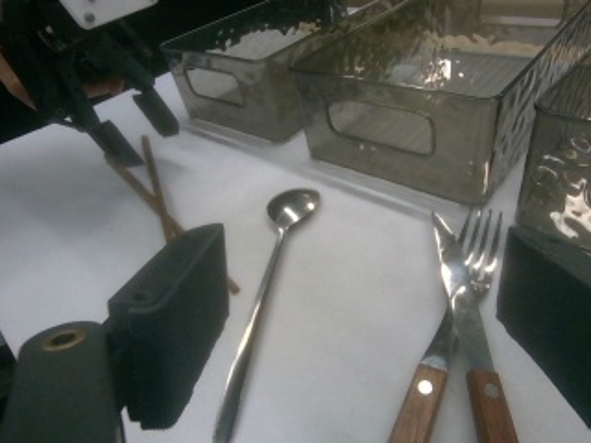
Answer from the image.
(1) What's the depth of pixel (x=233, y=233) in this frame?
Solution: 11.2 inches
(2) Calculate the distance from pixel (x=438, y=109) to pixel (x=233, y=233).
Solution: 6.2 inches
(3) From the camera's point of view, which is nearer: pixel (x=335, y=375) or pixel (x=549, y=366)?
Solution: pixel (x=549, y=366)
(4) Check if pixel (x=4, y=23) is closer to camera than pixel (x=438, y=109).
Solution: nope
